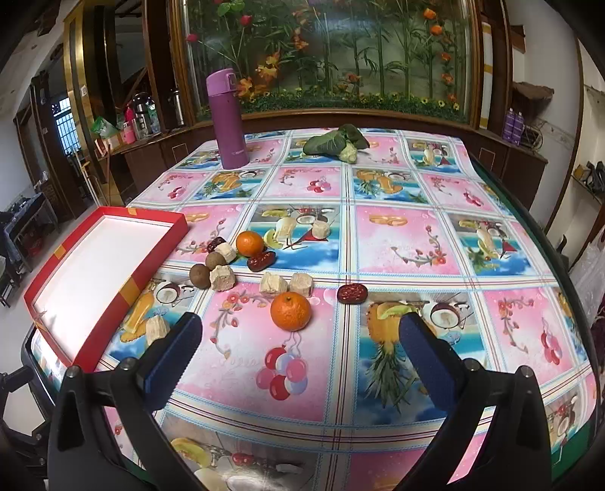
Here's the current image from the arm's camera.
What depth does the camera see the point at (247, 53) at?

approx. 979 mm

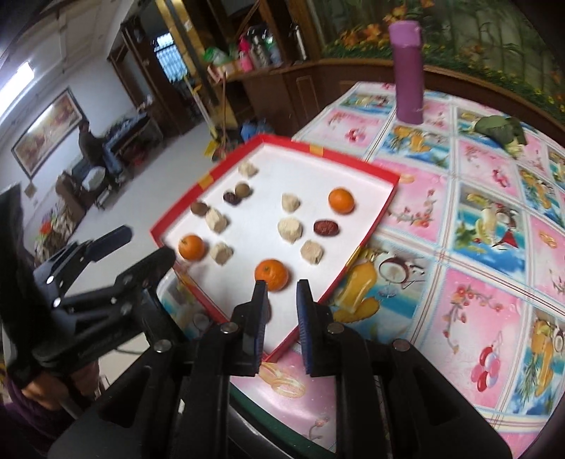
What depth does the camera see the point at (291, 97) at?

approx. 1296 mm

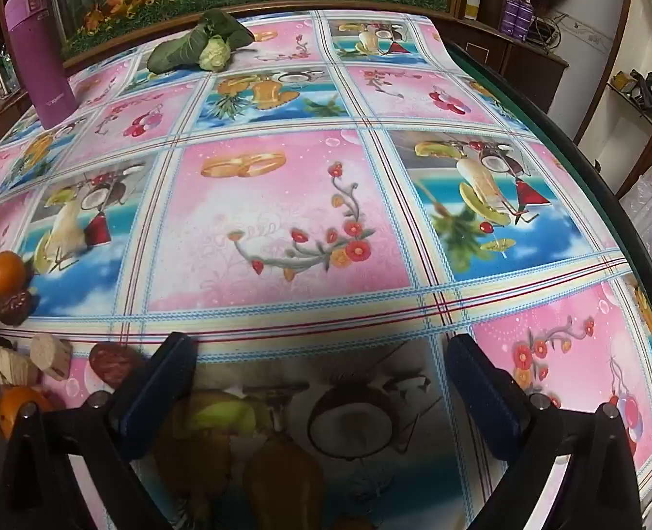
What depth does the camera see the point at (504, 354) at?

approx. 111 mm

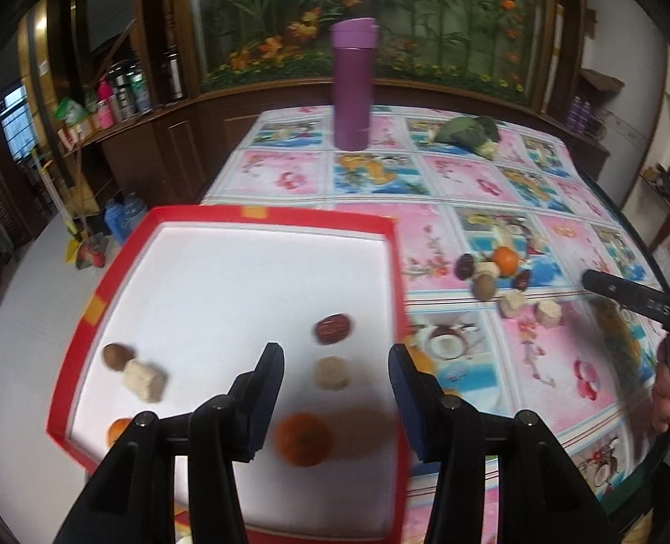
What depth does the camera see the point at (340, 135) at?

approx. 400 mm

